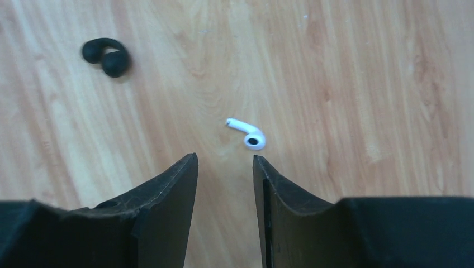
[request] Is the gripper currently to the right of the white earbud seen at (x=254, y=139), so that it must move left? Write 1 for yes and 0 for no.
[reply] 0
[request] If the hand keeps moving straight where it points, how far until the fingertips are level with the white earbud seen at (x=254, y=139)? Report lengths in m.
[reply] 0.028 metres.
